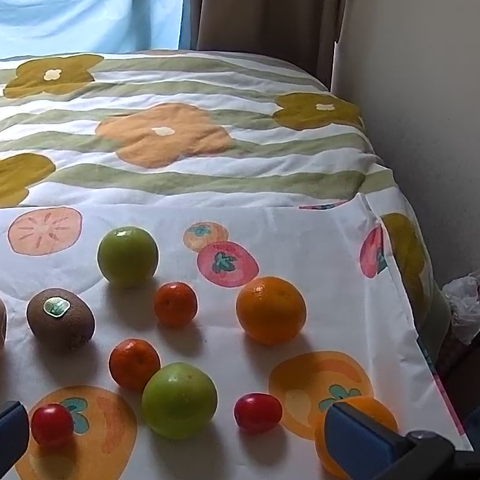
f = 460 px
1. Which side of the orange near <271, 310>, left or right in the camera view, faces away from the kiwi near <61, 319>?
right
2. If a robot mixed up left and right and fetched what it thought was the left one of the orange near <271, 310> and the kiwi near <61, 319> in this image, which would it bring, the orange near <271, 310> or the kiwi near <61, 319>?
the orange
